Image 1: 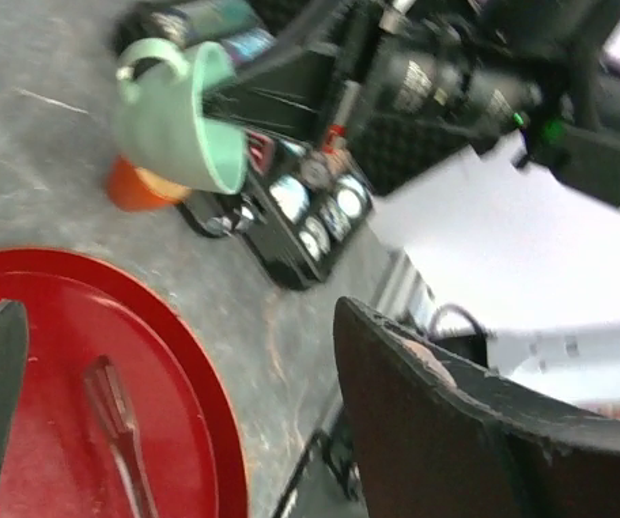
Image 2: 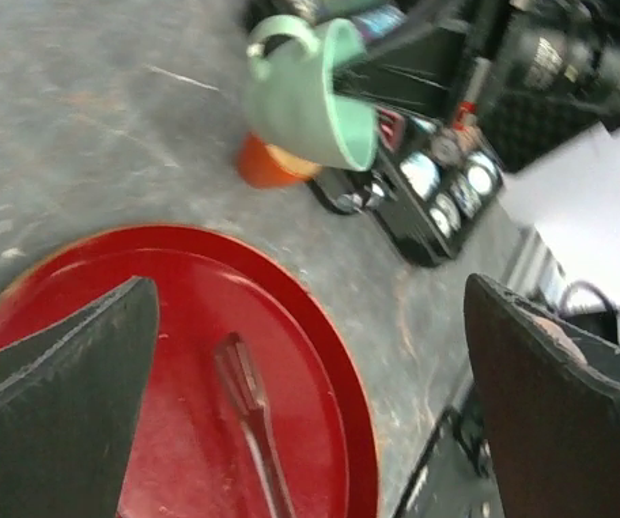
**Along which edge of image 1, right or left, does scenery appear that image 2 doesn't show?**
Right.

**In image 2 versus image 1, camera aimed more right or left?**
Left.

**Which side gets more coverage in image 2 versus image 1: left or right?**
Left.

